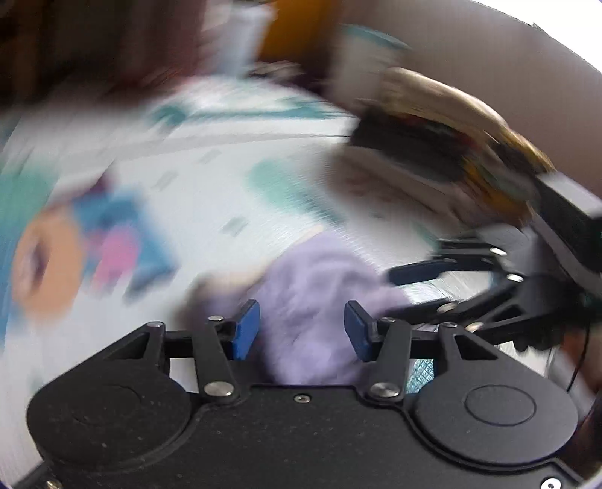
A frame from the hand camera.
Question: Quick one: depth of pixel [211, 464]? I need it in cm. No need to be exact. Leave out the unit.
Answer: 4

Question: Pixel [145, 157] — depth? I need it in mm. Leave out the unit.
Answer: 439

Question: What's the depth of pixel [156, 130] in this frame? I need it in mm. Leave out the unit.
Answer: 530

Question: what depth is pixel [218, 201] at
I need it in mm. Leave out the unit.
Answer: 409

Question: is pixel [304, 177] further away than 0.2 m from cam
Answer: yes

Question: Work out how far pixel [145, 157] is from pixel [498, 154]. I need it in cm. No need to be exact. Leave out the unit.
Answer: 73

